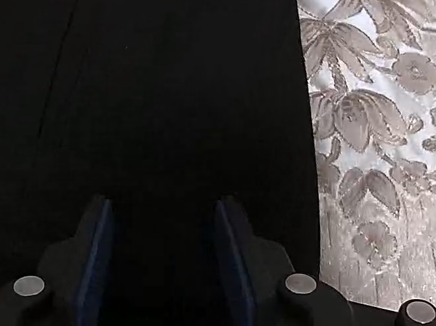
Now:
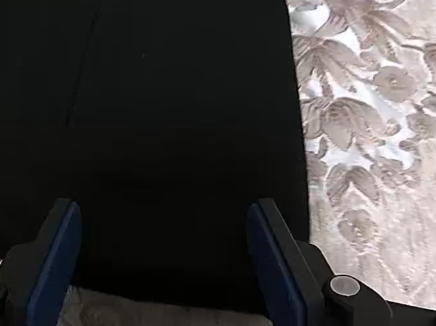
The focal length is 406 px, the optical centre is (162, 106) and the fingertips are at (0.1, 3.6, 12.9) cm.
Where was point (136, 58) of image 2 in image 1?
[122, 48]
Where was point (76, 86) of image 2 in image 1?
[55, 82]
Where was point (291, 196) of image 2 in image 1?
[296, 205]
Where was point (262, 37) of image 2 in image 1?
[264, 21]
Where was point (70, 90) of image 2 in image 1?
[48, 87]
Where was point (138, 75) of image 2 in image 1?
[124, 68]
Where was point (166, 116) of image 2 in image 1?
[153, 114]
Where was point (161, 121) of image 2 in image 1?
[148, 121]
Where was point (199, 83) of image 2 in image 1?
[192, 75]
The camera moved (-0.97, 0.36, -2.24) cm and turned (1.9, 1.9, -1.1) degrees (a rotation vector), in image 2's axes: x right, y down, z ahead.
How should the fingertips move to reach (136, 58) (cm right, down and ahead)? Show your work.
In image 1: (122, 48)
Lens distortion: small
Corrected for the turn = (122, 48) rotated by (-1.9, -1.9, 1.1) degrees = (110, 61)
Parallax in x = 110 - 136 = -26 px
Pixels from centre = 110 - 162 = -52 px
Depth = (focal length * move right - pixels from centre * move ahead) / parallax = (406 * (-0.97) - (-52) * (-2.24)) / (-26) = (-393.82 - 116.48) / (-26) = -510.3 / (-26) = 19.6 cm
Right of the camera = (x - centre x) * depth / focal length = (136 - 162) * 19.6 / 406 = -1.3 cm
Down from the camera = (y - centre y) * depth / focal length = (58 - 106) * 19.6 / 406 = -2.3 cm
From the fingertips = (right, down, depth) - fingertips = (-1.3, -2.3, 19.6) - (0.1, 3.6, 12.9) = (-1.4, -5.9, 6.7) cm
Between the fingers? no
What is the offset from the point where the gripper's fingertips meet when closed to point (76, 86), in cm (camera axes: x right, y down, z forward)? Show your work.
In image 1: (55, 82)
Lens distortion: small
Corrected for the turn = (55, 82) rotated by (-1.9, -1.9, 1.1) degrees = (41, 93)
Parallax in x = 41 - 76 = -35 px
Pixels from centre = 41 - 162 = -121 px
Depth = (focal length * move right - pixels from centre * move ahead) / parallax = (406 * (-0.97) - (-121) * (-2.24)) / (-35) = (-393.82 - 271.04) / (-35) = -664.86 / (-35) = 19.0 cm
Right of the camera = (x - centre x) * depth / focal length = (76 - 162) * 19.0 / 406 = -4.0 cm
Down from the camera = (y - centre y) * depth / focal length = (86 - 106) * 19.0 / 406 = -0.9 cm
From the fingertips = (right, down, depth) - fingertips = (-4.0, -0.9, 19.0) - (0.1, 3.6, 12.9) = (-4.1, -4.5, 6.1) cm
Between the fingers? no
